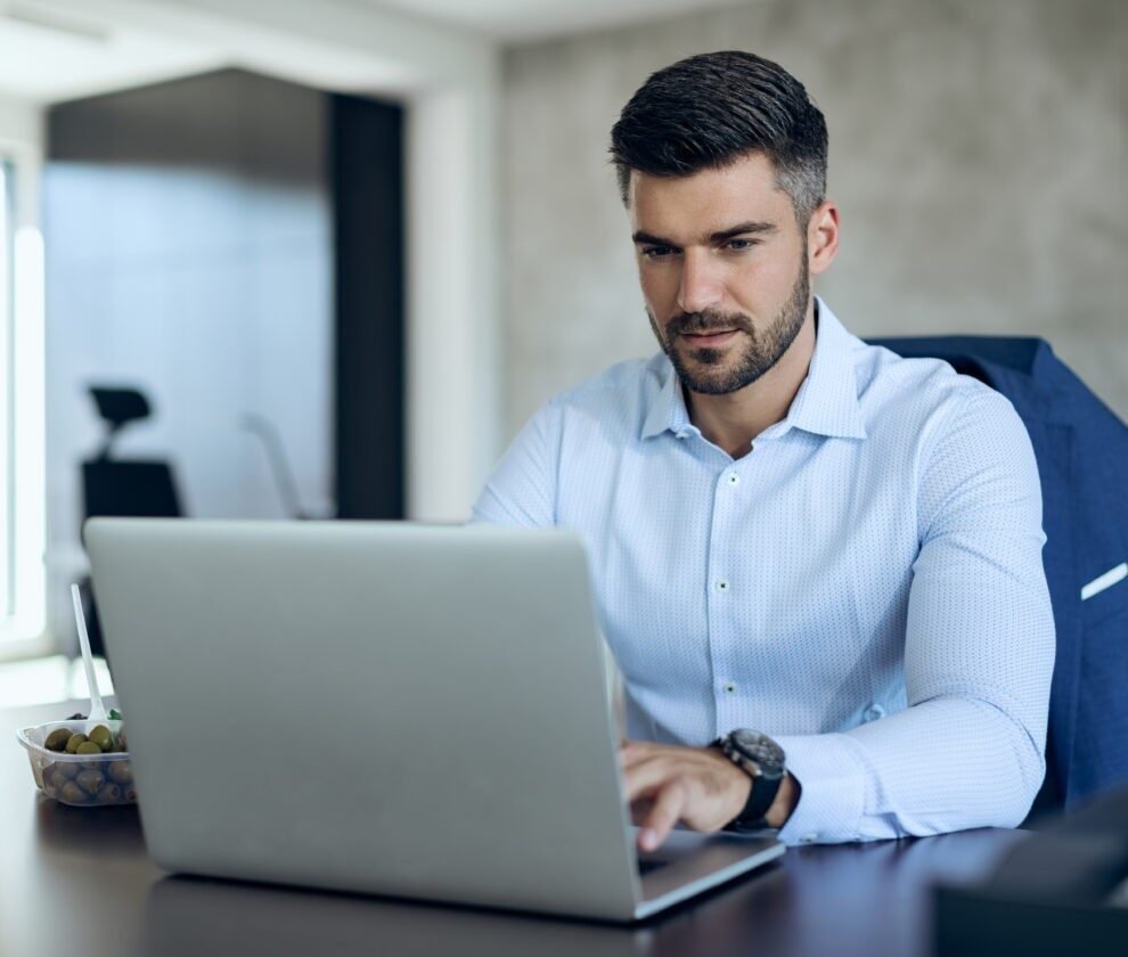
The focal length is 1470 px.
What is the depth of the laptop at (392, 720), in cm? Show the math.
Opposite edges: (136, 803), (782, 847)
Real size ≈ 36.9 cm
Apparent size = √((782 - 136)² + (847 - 803)²) = 647 px
Distance from the camera = focal length · real size / apparent size = 1470 · 36.9 / 647 = 83.8 cm
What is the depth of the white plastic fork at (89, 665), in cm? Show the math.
Opposite edges: (78, 584), (97, 724)
Real size ≈ 11.6 cm
Apparent size = √((97 - 78)² + (724 - 584)²) = 141 px
Distance from the camera = focal length · real size / apparent size = 1470 · 11.6 / 141 = 120.9 cm
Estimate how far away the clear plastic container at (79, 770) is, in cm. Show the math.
Opposite edges: (19, 731), (134, 803)
Real size ≈ 10.6 cm
Apparent size = √((134 - 19)² + (803 - 731)²) = 136 px
Distance from the camera = focal length · real size / apparent size = 1470 · 10.6 / 136 = 114.6 cm
